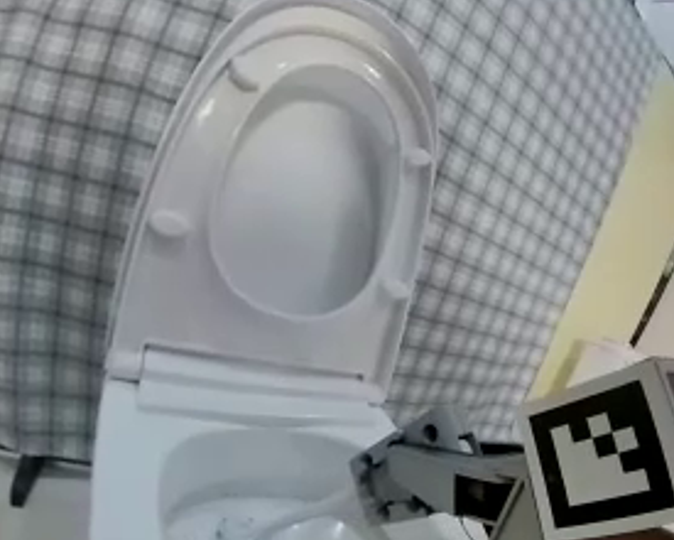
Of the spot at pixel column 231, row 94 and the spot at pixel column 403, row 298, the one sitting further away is the spot at pixel column 403, row 298.
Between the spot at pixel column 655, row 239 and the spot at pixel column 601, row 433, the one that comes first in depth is the spot at pixel column 601, row 433.
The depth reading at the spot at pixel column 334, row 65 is 45.2 cm.
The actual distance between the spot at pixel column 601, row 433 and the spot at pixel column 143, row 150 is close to 72.0 cm.
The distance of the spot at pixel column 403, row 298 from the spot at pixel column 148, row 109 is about 52.6 cm.
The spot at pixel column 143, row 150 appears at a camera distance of 62.2 cm.
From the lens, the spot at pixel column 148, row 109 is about 61.2 cm away.
